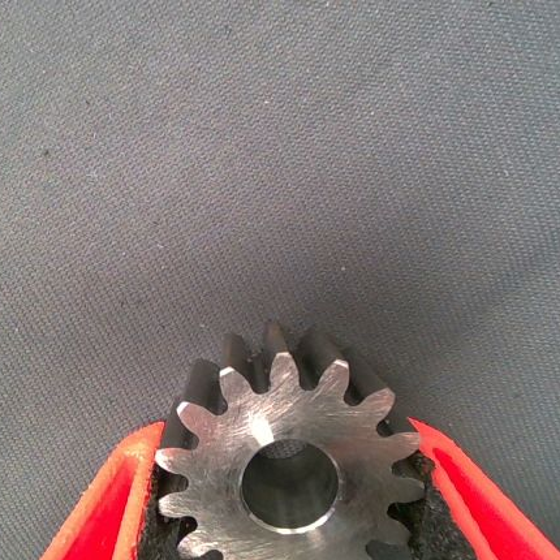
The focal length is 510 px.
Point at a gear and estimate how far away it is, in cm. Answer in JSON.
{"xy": [293, 485], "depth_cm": 8.6}
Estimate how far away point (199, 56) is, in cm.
8.7
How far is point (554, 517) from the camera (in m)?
0.10
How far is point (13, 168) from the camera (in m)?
0.09
